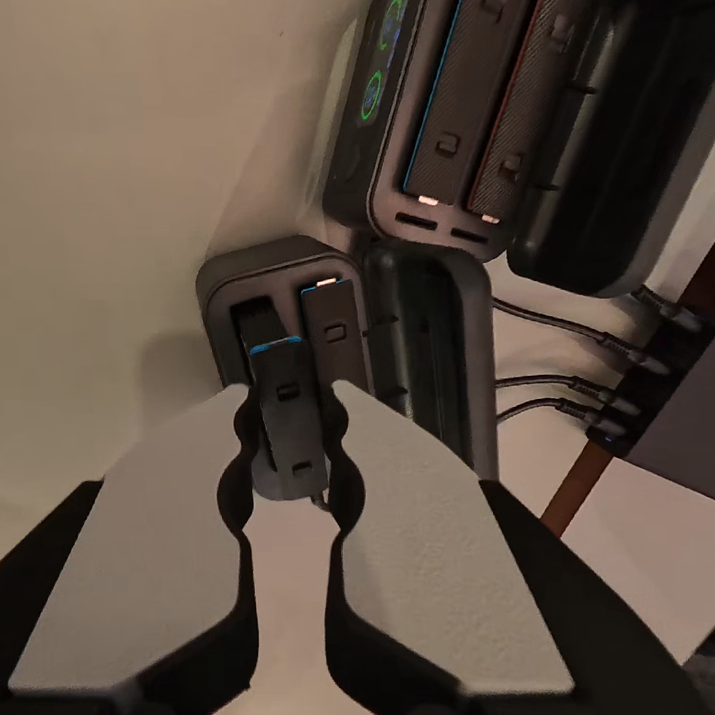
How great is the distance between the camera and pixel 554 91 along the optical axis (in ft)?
0.51

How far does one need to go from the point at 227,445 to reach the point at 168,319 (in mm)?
108

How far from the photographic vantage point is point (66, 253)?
0.579 ft

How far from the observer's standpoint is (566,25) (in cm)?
15.1

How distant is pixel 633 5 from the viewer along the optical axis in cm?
15.9

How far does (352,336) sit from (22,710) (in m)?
0.12

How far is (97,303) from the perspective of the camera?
0.18 metres

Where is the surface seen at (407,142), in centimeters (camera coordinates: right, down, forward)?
(1.1, -5.5, 15.4)

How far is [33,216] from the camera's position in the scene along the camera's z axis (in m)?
0.17

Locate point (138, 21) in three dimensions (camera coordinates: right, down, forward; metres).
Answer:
(-0.066, -0.097, 0.167)

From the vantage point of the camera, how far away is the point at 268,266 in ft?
0.50

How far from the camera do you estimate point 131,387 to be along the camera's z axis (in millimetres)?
196

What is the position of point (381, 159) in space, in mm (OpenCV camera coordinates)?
(5, -50, 153)

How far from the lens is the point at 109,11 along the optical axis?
16.3 cm
